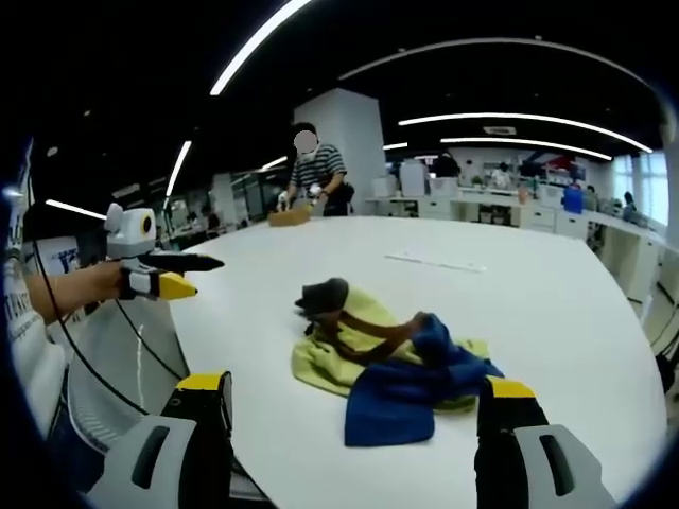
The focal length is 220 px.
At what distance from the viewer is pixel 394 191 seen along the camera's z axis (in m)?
2.688

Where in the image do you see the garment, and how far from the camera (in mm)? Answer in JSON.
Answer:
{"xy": [388, 355], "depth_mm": 247}

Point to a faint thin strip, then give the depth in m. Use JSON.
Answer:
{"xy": [435, 261], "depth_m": 0.569}

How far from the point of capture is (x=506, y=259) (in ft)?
1.729

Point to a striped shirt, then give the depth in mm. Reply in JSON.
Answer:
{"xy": [314, 170], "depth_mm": 1691}

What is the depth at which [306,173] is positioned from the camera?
5.677 feet

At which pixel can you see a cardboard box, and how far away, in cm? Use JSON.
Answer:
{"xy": [288, 216], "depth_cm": 145.5}

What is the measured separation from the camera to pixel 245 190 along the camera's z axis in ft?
17.527

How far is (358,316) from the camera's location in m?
0.332

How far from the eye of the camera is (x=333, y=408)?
213 mm

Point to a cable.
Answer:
[137, 330]

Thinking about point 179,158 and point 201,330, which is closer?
point 201,330

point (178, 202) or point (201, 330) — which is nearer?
point (201, 330)

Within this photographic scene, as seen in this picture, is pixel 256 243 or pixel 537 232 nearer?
pixel 537 232

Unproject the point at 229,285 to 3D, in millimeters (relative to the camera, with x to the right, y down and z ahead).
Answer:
(-352, 37, 588)

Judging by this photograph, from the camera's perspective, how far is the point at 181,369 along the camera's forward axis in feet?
0.875

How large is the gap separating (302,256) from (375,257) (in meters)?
0.260

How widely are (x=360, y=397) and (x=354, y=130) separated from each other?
328.6cm

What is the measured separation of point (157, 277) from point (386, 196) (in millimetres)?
2753

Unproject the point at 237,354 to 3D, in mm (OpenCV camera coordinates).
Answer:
(-180, 130, 309)

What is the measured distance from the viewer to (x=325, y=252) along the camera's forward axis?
76.7 cm

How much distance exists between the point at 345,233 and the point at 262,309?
0.647m
